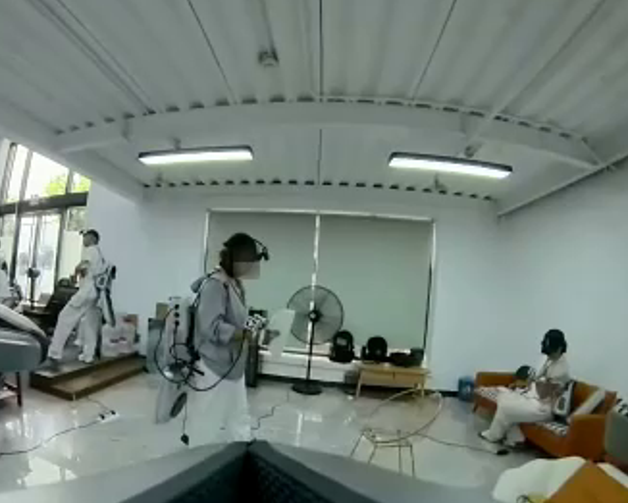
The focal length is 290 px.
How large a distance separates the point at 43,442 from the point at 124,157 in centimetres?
348.0

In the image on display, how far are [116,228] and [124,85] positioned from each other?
3.276 m

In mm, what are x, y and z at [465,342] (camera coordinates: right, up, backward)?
(2398, -1328, -4328)

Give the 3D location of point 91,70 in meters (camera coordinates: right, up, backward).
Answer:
(-1.648, 1.527, -1.749)

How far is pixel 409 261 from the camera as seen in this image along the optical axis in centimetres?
463.2

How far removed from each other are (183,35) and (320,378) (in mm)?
4332

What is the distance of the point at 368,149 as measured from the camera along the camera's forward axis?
335.5cm

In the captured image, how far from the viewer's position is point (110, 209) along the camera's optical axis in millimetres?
4528

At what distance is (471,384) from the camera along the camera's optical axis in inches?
159.65

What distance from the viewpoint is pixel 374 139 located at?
312.2 cm

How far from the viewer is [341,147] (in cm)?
333.1

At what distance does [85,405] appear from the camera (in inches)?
82.93

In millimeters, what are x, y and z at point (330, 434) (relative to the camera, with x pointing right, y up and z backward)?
(223, -1766, -2547)

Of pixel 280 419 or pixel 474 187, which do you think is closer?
pixel 280 419

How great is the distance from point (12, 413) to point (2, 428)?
33.7 cm

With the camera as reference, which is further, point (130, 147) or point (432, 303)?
point (432, 303)

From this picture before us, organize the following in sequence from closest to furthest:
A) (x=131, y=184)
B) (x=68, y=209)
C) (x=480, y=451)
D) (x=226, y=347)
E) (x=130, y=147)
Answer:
(x=226, y=347)
(x=480, y=451)
(x=130, y=147)
(x=131, y=184)
(x=68, y=209)

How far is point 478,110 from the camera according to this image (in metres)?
2.417

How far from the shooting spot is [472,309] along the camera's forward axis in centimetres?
439.0

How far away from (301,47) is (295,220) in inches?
115.28

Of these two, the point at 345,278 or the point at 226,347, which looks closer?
the point at 226,347

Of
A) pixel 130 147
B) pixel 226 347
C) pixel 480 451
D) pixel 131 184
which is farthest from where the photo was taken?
pixel 131 184

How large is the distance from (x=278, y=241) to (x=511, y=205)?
139.60 inches
